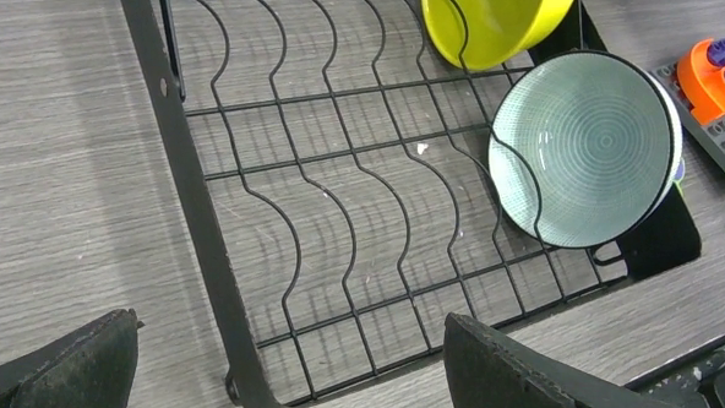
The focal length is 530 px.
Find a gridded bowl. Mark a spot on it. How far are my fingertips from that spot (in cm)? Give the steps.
Where the fingertips would meet: at (288, 329), depth ≈ 14.9 cm
Gridded bowl: at (588, 120), depth ≈ 31.4 cm
Forward = object depth − fingertip depth = 31.4 − 14.9 = 16.5 cm
Right of the fingertips ≈ 17.7 cm
Down from the fingertips ≈ -10.4 cm
Straight-line distance = √(forward² + right² + down²) = √(16.5² + 17.7² + (-10.4)²) = 26.3 cm
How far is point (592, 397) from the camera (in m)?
0.086
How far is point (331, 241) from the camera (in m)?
0.311
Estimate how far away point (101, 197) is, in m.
0.275
